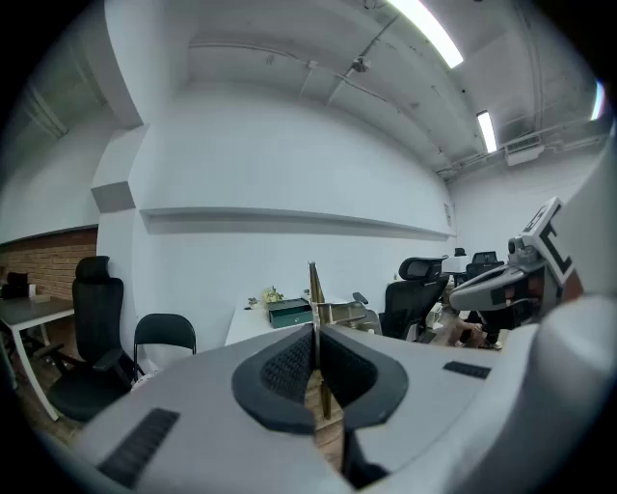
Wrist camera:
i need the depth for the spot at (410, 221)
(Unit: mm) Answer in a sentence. In this image, the depth of the spot at (410, 221) is roughly 1773 millimetres.
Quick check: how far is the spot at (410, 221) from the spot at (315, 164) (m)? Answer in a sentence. Going straight from the spot at (410, 221) to the spot at (315, 164) covers 1.492 metres.
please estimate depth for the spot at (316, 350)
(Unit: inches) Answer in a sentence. Along the camera's viewing axis, the spot at (316, 350) is 3.8 inches out.
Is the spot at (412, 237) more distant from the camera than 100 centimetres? yep
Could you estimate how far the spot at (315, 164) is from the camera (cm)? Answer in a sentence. The estimated depth of the spot at (315, 164) from the camera is 123.3 centimetres.
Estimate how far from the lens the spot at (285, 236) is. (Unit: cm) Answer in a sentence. From the lens, the spot at (285, 236) is about 121.2 centimetres away.
